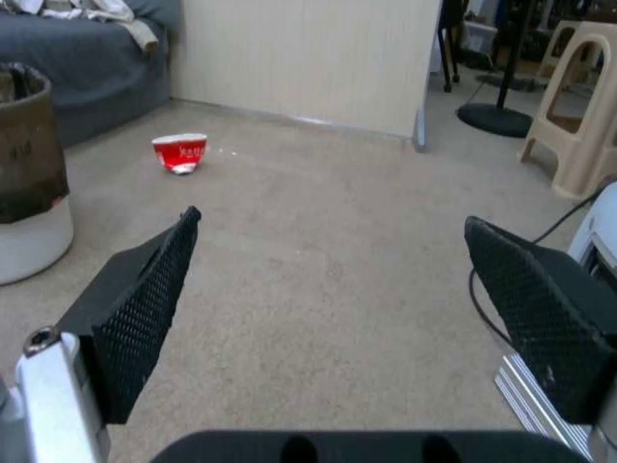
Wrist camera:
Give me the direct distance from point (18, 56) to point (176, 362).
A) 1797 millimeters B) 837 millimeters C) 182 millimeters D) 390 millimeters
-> B
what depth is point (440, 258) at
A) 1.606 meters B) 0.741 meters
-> B
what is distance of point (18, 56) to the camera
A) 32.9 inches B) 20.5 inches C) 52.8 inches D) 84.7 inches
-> A
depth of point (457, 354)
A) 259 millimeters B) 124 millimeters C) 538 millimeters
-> C
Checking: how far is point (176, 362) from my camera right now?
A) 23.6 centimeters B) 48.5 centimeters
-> B
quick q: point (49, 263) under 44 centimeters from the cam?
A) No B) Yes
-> A
